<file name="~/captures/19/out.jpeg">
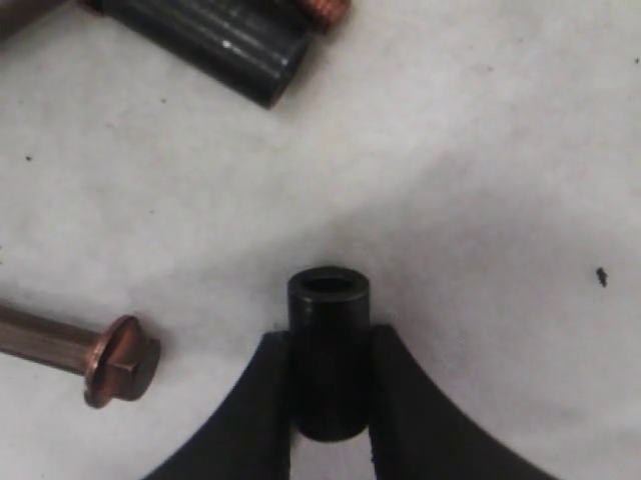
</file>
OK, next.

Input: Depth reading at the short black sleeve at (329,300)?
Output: Approx. 9.5 cm
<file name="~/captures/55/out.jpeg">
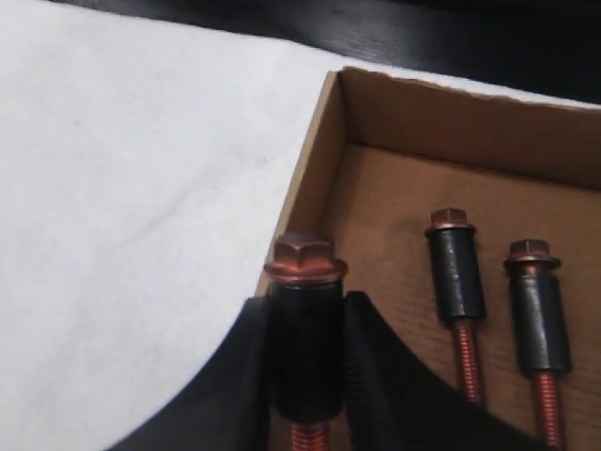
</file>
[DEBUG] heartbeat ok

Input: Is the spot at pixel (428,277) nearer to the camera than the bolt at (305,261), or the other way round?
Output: The bolt at (305,261)
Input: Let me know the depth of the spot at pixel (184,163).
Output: Approx. 25.6 cm
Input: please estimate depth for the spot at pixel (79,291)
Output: Approx. 22.3 cm
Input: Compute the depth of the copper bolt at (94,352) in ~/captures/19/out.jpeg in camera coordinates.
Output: Approx. 10.1 cm
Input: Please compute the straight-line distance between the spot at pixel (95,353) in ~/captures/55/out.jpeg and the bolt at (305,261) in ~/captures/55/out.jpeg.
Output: Approx. 14.7 cm
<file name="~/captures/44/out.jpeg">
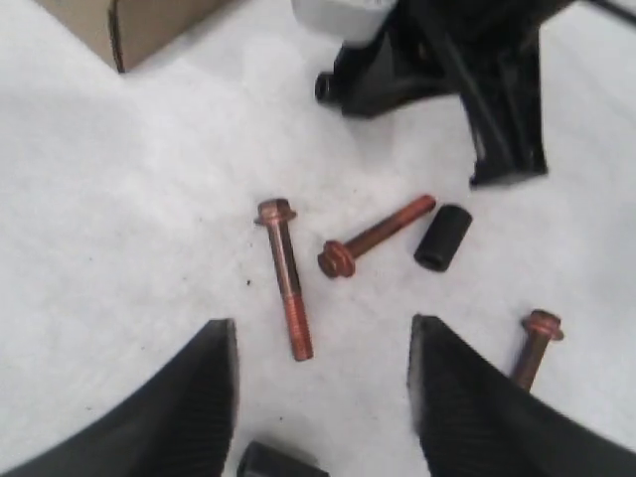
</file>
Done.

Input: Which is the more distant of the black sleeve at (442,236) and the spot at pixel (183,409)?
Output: The black sleeve at (442,236)
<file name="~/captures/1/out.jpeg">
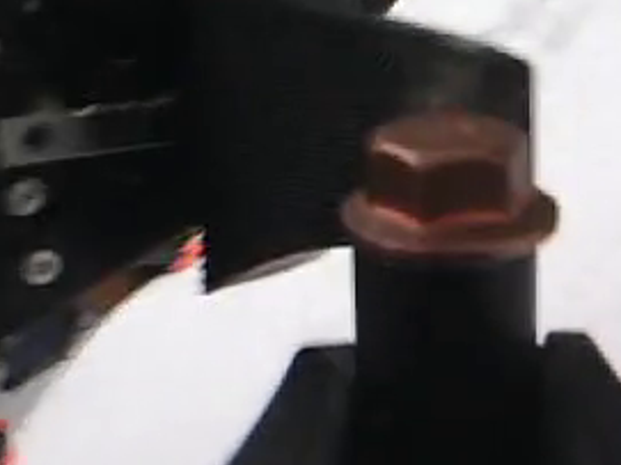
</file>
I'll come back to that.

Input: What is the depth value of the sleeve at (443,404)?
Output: Approx. 10.8 cm
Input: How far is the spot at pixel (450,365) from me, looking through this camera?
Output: Approx. 10.7 cm
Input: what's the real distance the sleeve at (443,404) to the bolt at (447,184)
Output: Approx. 2.1 cm
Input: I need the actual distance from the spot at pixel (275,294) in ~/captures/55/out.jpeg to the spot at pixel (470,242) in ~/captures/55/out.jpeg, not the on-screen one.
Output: Approx. 11.9 cm
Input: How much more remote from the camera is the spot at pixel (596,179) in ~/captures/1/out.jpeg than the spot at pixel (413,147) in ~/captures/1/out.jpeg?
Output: Approx. 39.3 cm
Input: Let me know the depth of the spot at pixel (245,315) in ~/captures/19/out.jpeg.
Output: Approx. 11.2 cm
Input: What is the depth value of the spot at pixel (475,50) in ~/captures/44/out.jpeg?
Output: Approx. 15.6 cm
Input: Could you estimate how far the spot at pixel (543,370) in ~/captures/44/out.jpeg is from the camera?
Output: Approx. 24.4 cm
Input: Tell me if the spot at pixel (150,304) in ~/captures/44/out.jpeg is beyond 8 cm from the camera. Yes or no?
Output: Yes
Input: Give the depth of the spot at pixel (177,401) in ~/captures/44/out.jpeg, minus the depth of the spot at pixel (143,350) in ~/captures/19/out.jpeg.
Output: -2.7 cm
